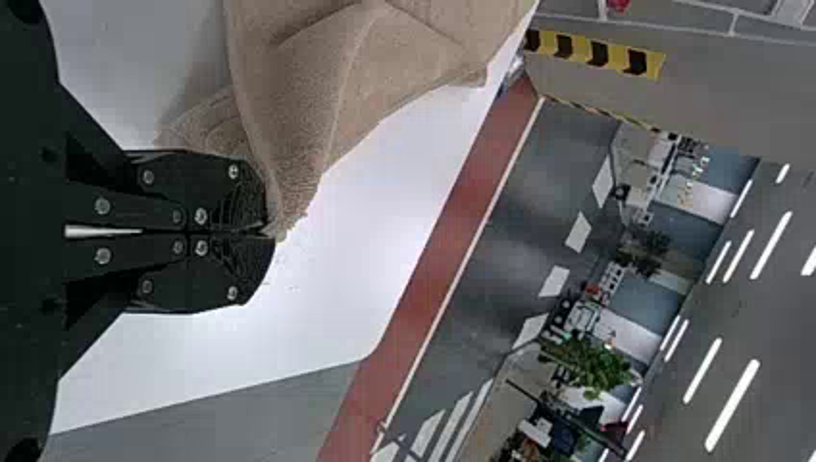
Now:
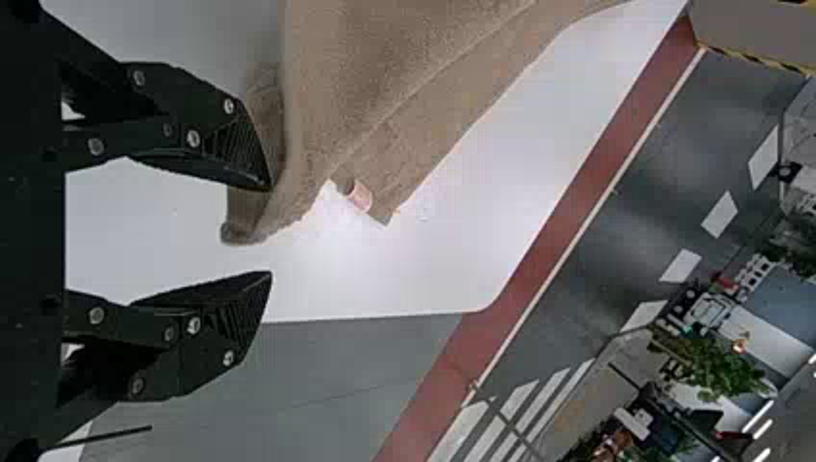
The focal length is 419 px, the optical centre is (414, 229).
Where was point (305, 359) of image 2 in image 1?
[192, 435]
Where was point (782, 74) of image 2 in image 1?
[600, 116]
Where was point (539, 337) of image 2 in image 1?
[440, 367]
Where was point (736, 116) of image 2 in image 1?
[576, 150]
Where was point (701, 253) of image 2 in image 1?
[569, 267]
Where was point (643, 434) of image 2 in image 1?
[545, 441]
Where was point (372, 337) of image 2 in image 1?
[268, 398]
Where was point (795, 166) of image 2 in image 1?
[626, 187]
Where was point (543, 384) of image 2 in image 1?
[449, 412]
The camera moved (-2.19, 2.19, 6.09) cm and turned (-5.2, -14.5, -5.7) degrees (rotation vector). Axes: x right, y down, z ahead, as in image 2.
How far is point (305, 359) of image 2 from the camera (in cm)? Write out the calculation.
Same point in image 1: (192, 435)
Lens distortion: small
Corrected for the turn = (192, 435) rotated by (5.2, 14.5, 5.7) degrees = (305, 358)
Shift in y = 358 − 359 = -1 px, too small to triangulate
Depth ≈ 178.9 cm
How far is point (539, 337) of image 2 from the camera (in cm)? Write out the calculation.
Same point in image 1: (440, 367)
Lens distortion: small
Corrected for the turn = (440, 367) rotated by (5.2, 14.5, 5.7) degrees = (536, 338)
Shift in x = 536 − 539 = -3 px, too small to triangulate
Depth ≈ 383.3 cm
